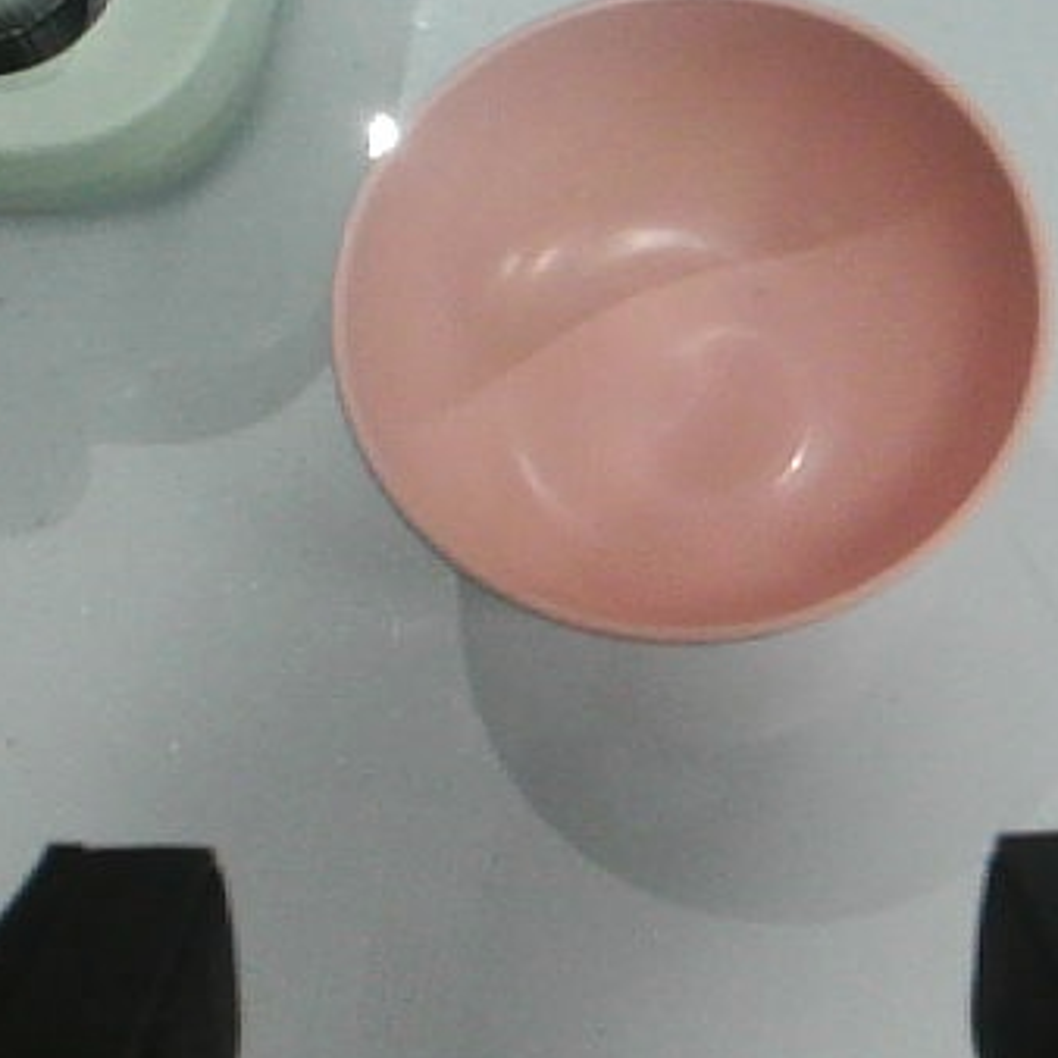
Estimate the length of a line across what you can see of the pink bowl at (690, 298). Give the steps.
Real span ≈ 13.0 cm
Edges: (336, 316), (1040, 316)
Apparent span = 1040 - 336 = 704 px
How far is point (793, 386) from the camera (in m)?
0.330
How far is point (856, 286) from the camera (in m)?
0.331
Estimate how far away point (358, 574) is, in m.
0.342
